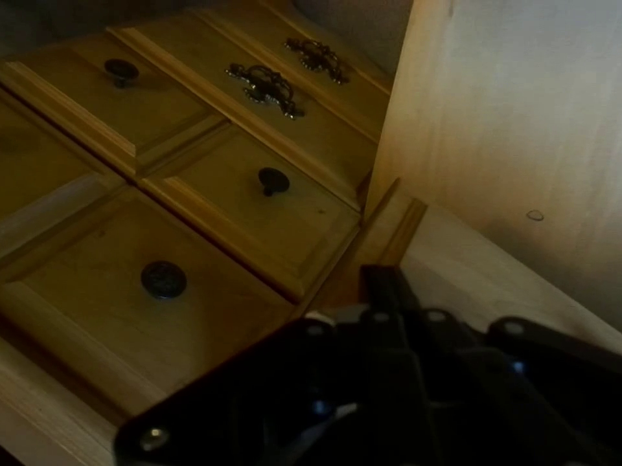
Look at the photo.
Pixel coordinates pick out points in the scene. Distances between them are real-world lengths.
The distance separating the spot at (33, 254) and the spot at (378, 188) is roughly 316 millimetres.
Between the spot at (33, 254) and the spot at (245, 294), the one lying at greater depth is the spot at (245, 294).
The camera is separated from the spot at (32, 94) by 414 millimetres.
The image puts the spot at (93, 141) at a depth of 409 millimetres.
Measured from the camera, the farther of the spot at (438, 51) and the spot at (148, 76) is the spot at (148, 76).
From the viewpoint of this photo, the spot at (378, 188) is 491 millimetres away.
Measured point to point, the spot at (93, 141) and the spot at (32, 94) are 72 millimetres apart.
